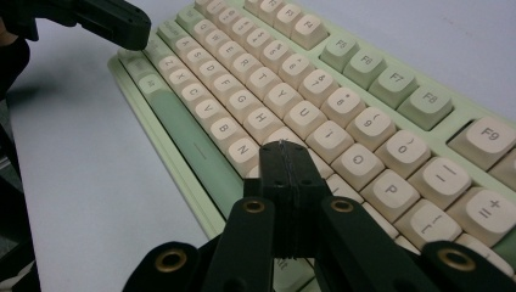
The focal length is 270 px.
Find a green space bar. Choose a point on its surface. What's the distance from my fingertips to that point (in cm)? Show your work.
Where the fingertips would meet: pixel (278, 161), depth ≈ 11.2 cm
Green space bar: pixel (220, 180), depth ≈ 13.4 cm
Forward = object depth − fingertip depth = 13.4 − 11.2 = 2.2 cm
Right of the fingertips ≈ -2.7 cm
Down from the fingertips ≈ 1.1 cm
Straight-line distance = √(forward² + right² + down²) = √(2.2² + (-2.7)² + 1.1²) = 3.7 cm
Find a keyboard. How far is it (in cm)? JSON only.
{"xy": [250, 76], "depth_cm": 16.9}
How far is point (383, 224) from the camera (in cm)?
10.9
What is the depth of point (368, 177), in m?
0.12
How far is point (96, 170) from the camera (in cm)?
18.6
